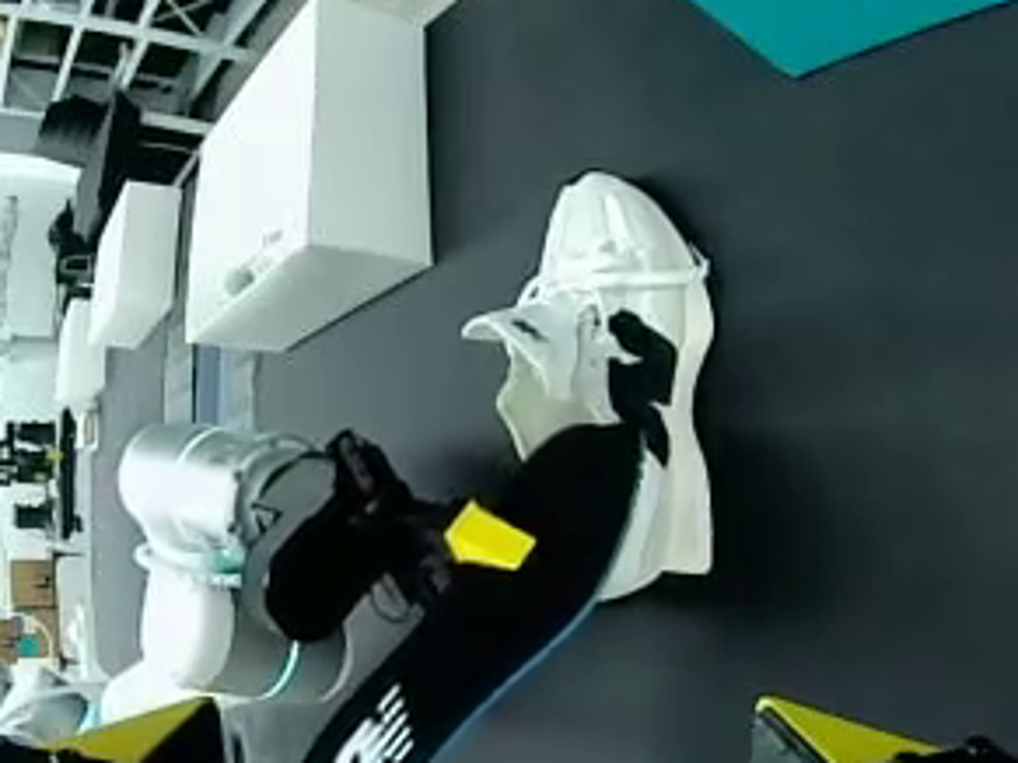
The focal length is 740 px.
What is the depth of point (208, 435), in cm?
51.3
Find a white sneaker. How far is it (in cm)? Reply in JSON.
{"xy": [603, 334], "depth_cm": 43.7}
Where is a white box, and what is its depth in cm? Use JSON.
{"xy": [309, 222], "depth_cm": 62.1}
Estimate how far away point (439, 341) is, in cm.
69.9
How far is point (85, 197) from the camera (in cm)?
342.9
